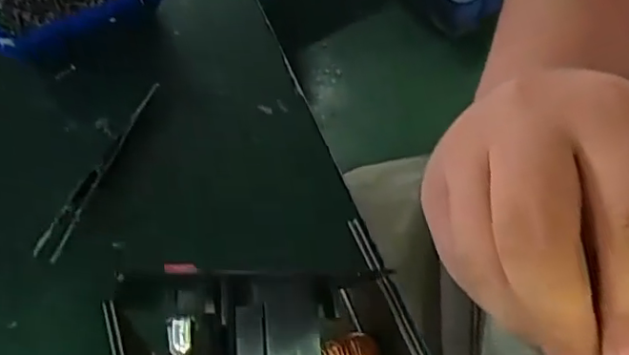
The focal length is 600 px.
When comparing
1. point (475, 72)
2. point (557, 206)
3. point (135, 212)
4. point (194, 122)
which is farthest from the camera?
point (475, 72)

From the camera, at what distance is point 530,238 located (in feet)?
0.522

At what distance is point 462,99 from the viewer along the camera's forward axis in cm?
138.1

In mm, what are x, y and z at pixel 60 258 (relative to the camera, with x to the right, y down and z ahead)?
(-124, 39, 291)

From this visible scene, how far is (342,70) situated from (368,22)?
13.7 centimetres

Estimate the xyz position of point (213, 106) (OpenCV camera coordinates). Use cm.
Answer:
(-5.9, -4.2, 35.0)

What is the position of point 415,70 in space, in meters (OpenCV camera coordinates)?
(0.238, -0.254, 1.413)

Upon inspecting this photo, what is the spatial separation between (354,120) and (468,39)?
35.1cm

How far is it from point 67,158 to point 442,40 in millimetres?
1237

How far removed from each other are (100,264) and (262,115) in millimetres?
121

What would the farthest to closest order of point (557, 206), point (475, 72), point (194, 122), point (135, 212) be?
point (475, 72), point (194, 122), point (135, 212), point (557, 206)

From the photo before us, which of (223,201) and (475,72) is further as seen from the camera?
(475,72)

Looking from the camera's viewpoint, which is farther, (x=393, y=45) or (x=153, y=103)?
(x=393, y=45)

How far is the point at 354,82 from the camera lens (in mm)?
1428

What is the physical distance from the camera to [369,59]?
1.438 metres

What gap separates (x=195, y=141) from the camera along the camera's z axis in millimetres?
327

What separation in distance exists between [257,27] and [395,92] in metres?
1.048

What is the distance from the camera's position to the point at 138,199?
0.997 feet

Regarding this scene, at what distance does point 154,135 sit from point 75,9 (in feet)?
0.361

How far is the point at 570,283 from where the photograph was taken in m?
0.157

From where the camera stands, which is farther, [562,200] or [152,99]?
[152,99]

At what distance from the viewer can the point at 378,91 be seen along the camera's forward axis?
1.405m

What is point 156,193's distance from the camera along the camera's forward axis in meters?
0.306
